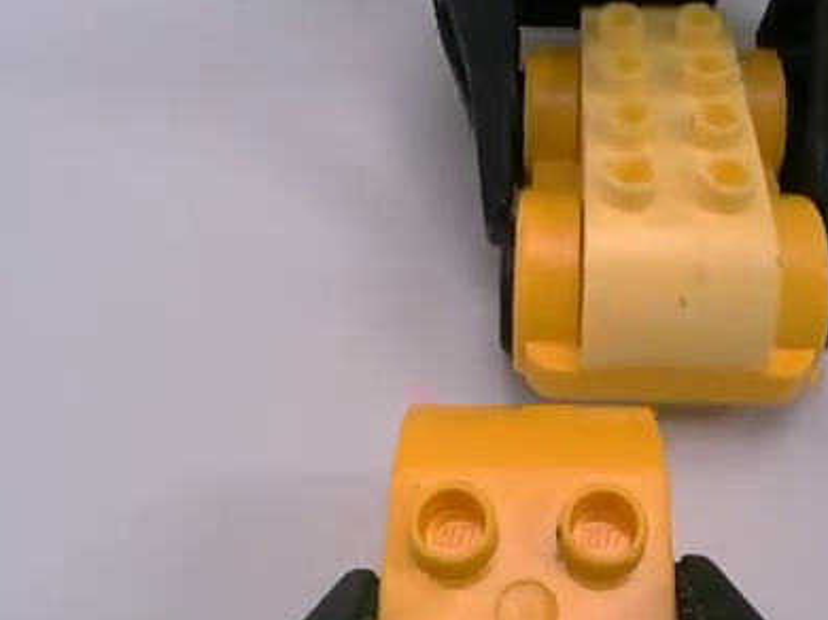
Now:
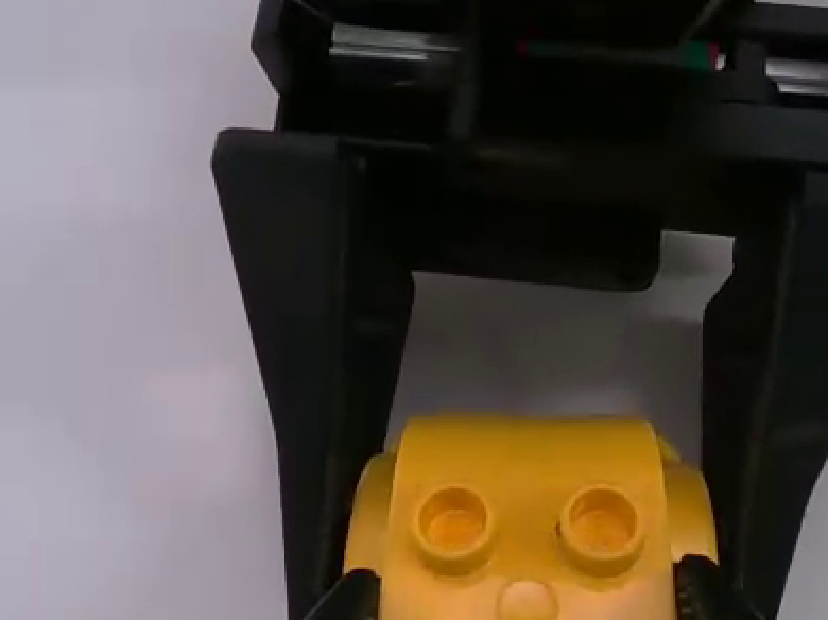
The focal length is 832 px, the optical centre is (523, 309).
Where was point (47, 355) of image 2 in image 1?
[260, 58]
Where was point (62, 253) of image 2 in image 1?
[264, 5]
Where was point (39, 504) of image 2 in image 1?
[264, 133]
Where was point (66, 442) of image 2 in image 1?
[280, 103]
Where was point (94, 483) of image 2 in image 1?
[301, 123]
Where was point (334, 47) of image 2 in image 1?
out of view
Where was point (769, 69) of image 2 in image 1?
out of view
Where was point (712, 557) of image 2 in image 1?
on the gripper
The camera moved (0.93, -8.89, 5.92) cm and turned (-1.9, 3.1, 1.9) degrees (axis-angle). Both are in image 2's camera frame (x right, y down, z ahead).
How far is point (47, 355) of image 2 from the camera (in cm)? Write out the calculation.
Match in image 1: (260, 58)
Lens distortion: small
Corrected for the turn = (260, 58) rotated by (1.9, -3.1, -1.9) degrees = (198, 32)
Disparity in y = 32 − 355 = -323 px
Pixels from centre = 32 − 309 = -277 px
Depth = (focal length × move down − pixels from centre × move ahead) / disparity = (832 × (-8.89) − (-277) × 5.92) / (-323) = (-7396.48 − (-1639.84)) / (-323) = -5756.64 / (-323) = 17.8 cm
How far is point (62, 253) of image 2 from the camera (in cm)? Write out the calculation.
Match in image 1: (264, 5)
Lens distortion: small
Corrected for the turn = (264, 5) rotated by (1.9, -3.1, -1.9) degrees = (199, -23)
Disparity in y = -23 − 253 = -276 px
Pixels from centre = -23 − 309 = -332 px
Depth = (focal length × move down − pixels from centre × move ahead) / disparity = (832 × (-8.89) − (-332) × 5.92) / (-276) = (-7396.48 − (-1965.44)) / (-276) = -5431.04 / (-276) = 19.7 cm
